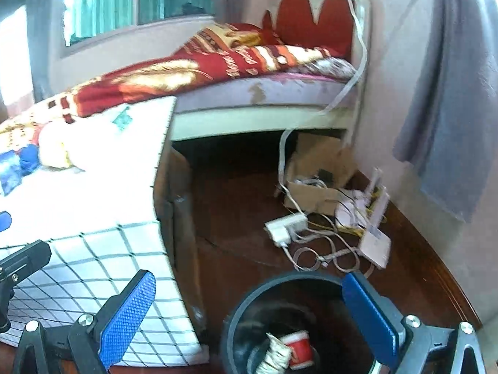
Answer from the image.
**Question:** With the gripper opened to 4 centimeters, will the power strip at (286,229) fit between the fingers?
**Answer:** no

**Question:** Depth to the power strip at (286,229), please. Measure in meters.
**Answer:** It's about 0.702 meters away.

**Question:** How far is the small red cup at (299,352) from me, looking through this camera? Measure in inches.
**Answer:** That's 16.2 inches.

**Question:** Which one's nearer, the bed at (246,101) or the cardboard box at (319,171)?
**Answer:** Pretty sure it's the bed.

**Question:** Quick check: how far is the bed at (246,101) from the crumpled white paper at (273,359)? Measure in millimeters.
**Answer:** It comes to 753 millimeters.

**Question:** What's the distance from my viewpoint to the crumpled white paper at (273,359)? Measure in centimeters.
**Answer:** 39.4 centimeters from the camera.

